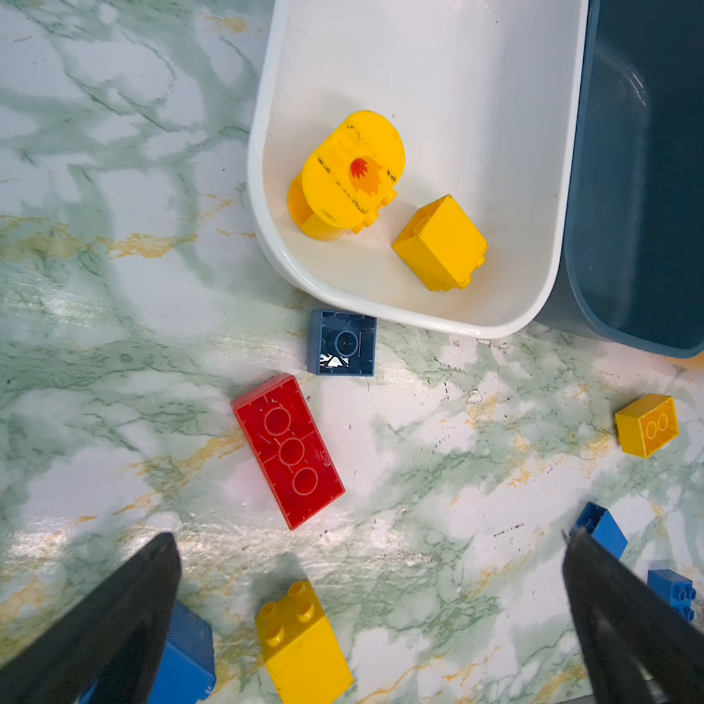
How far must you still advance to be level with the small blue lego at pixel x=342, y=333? 13.0cm
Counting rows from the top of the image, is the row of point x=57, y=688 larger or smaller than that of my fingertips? Larger
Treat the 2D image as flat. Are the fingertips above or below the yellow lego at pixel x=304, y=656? Above
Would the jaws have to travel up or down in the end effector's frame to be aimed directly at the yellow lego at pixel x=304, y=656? Down
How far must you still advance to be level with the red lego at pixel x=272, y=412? 9.5cm
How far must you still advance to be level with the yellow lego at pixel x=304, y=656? 4.0cm
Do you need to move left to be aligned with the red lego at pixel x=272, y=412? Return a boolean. True
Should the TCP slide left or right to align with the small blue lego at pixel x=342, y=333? Left
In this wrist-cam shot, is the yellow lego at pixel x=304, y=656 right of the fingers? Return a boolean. False
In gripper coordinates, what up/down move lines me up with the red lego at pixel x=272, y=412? Down: 3.4cm
